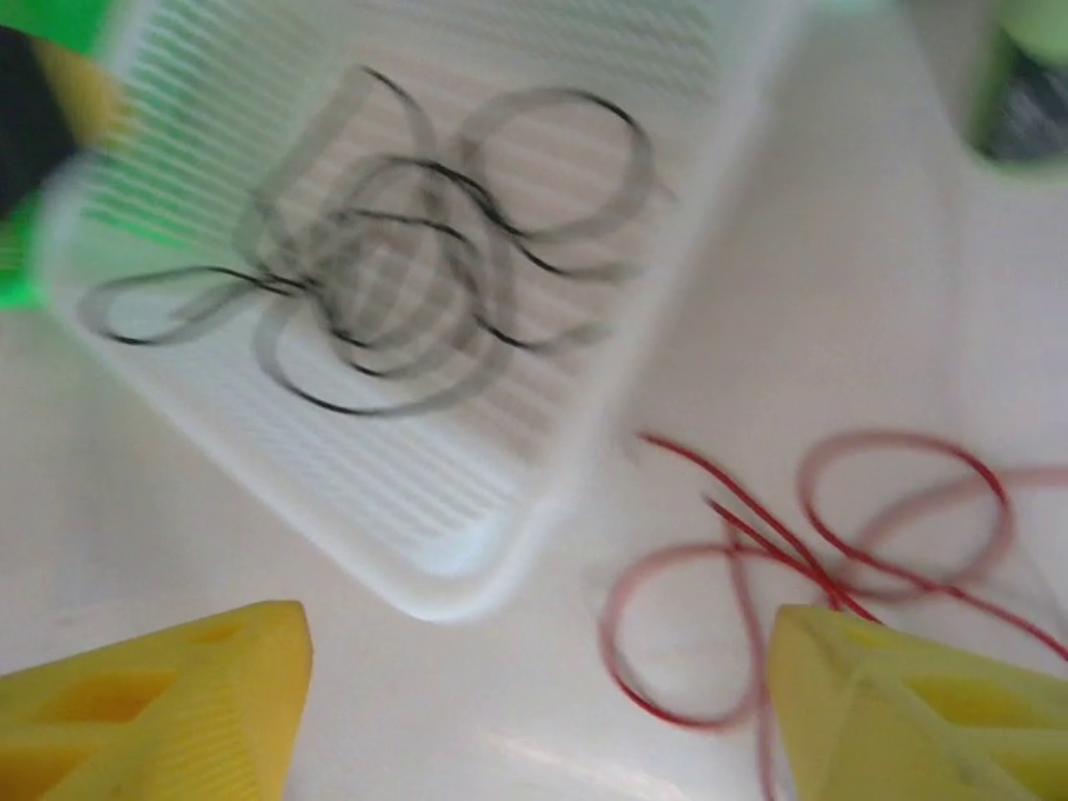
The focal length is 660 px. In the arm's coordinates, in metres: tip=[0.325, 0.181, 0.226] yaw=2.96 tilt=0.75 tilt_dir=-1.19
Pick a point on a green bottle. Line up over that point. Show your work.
Green bottle: at (1022, 117)
Spot straight below the gripper: (752, 545)
Gap right in the image ≈ 0.096 m
Gap up in the image ≈ 0.141 m
Image right, in the arm's axes = (cos(yaw), sin(yaw)) = (cos(2.96), sin(2.96)) = (-0.984, 0.181)
Image up, in the arm's axes = (-sin(yaw), cos(yaw)) = (-0.181, -0.984)
Move = gap right × image right + gap up × image up = 0.096 × (-0.984, 0.181) + 0.141 × (-0.181, -0.984) = (-0.120, -0.121) m
New position = tip + move = (0.325, 0.181) + (-0.120, -0.121) = (0.205, 0.060) m
Distance to move = √((-0.120)² + (-0.121)²) = 0.170 m
Lined up to begin with (within 0.02 m)? 0.170 ≥ 0.02, so no
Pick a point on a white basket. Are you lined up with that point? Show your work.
White basket: at (436, 504)
Spot straight below the gripper: (752, 545)
Gap right in the image ≈ -0.123 m
Gap up in the image ≈ 0.016 m
Image right, in the arm's axes = (cos(yaw), sin(yaw)) = (cos(2.96), sin(2.96)) = (-0.984, 0.181)
Image up, in the arm's axes = (-sin(yaw), cos(yaw)) = (-0.181, -0.984)
Move = gap right × image right + gap up × image up = -0.123 × (-0.984, 0.181) + 0.016 × (-0.181, -0.984) = (0.118, -0.038) m
New position = tip + move = (0.325, 0.181) + (0.118, -0.038) = (0.443, 0.143) m
Distance to move = √(0.118² + (-0.038)²) = 0.124 m
Lined up (within 0.02 m)? 0.124 ≥ 0.02, so no
